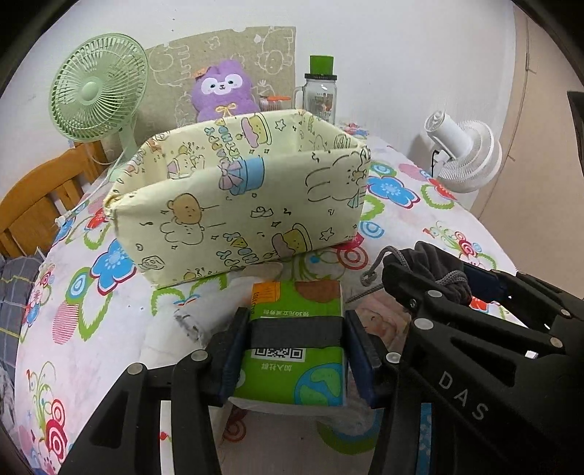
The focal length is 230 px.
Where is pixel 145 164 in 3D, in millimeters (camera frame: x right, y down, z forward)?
(-149, -90, 175)

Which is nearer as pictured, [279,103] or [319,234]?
[319,234]

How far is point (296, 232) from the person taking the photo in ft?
0.57

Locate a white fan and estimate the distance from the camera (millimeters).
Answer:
[464,154], 506 millimeters

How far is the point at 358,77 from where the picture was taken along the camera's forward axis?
0.47m

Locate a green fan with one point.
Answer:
(95, 87)

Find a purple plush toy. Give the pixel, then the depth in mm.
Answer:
(222, 91), 359 mm

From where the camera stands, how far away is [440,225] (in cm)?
23.9

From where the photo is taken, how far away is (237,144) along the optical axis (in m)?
0.24

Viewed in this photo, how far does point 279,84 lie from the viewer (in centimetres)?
45.9

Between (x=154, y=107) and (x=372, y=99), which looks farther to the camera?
(x=372, y=99)

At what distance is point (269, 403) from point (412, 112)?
33.69 inches

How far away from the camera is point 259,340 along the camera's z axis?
96 mm

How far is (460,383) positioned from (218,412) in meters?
0.12

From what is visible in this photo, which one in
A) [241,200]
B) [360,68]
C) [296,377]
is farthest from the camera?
[360,68]

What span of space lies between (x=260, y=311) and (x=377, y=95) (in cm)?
71.7

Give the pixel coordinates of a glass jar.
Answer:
(321,95)

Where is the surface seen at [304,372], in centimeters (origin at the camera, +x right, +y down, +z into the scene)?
(0.4, 4.8, 8.4)

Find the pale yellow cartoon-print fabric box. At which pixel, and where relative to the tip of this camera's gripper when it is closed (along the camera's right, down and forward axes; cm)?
[237,197], offset (-3.5, -7.1, 0.3)

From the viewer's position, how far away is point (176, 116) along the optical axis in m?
0.44

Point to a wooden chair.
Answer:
(43, 197)

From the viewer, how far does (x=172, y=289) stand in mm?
181

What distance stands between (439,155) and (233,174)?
0.71 m
